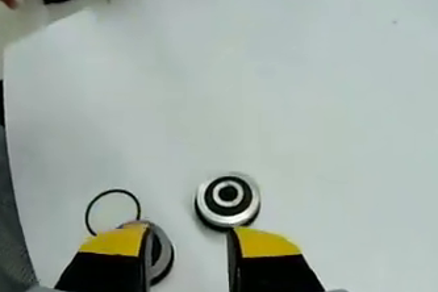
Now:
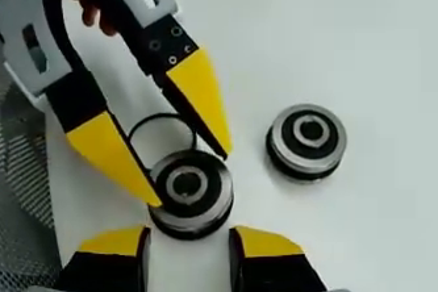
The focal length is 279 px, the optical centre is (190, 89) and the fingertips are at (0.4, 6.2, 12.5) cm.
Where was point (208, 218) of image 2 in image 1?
[155, 270]
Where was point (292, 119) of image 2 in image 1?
[213, 185]
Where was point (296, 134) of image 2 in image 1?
[215, 199]
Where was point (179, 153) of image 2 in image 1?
[127, 222]
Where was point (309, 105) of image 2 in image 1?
[227, 172]
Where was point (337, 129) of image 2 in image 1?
[251, 189]
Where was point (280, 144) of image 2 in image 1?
[204, 207]
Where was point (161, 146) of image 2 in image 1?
[112, 218]
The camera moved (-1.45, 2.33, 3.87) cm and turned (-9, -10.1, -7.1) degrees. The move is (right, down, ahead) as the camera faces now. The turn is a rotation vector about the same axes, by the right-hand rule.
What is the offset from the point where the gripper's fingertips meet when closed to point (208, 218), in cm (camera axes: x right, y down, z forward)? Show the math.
In image 1: (155, 270)
Lens distortion: too large to triangulate
Depth by eye: about 11.4 cm
Right of the camera: about 0.8 cm
Down from the camera: about 5.7 cm
Offset = (right, down, depth) - fingertips = (0.8, 5.7, 11.4) - (0.4, 6.2, 12.5) = (0.4, -0.5, -1.1) cm
Would the fingertips close on that exact spot? yes
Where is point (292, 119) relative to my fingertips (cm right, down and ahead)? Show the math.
In image 1: (213, 185)
Lens distortion: too large to triangulate
Depth by eye: about 14.3 cm
Right of the camera: about 5.5 cm
Down from the camera: about 1.6 cm
Offset = (right, down, depth) - fingertips = (5.5, 1.6, 14.3) - (0.4, 6.2, 12.5) = (5.1, -4.6, 1.8) cm
Would the fingertips close on that exact spot? no
